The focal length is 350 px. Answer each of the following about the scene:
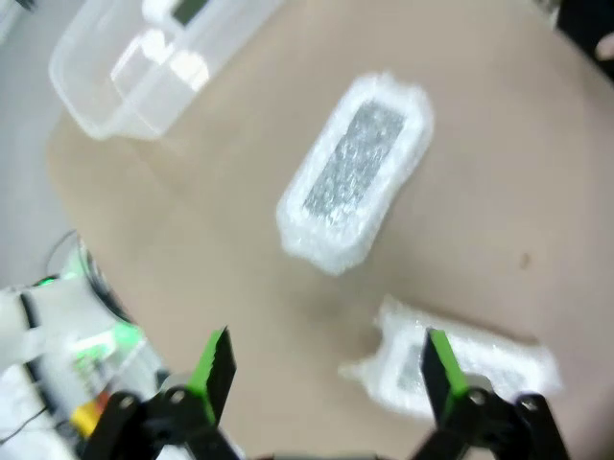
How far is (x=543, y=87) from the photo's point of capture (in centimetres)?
27.6

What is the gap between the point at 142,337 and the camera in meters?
0.548

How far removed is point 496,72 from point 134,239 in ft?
1.474

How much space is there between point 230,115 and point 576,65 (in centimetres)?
39.6

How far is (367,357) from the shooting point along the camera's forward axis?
0.316 metres

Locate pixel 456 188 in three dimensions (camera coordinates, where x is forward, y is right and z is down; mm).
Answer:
(301, 139, -47)

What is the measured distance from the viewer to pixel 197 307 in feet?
1.192

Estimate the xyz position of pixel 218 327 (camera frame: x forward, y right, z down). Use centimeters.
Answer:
(35.6, -9.5, 9.6)

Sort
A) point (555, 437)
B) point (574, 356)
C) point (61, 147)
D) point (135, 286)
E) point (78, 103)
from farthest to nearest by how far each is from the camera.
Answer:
point (61, 147)
point (135, 286)
point (78, 103)
point (574, 356)
point (555, 437)

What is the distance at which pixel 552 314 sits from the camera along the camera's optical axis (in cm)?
27.2

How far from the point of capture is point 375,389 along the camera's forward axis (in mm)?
265

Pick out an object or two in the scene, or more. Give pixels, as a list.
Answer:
- unwrapped clock (183, 11)
- clear plastic bin (106, 86)

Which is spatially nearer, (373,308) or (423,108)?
(423,108)

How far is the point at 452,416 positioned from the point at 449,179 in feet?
0.858

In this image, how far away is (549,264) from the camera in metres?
0.275

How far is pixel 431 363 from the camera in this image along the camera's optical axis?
4.67 inches

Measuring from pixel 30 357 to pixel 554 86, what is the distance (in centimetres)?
76.7

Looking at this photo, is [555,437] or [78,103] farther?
[78,103]
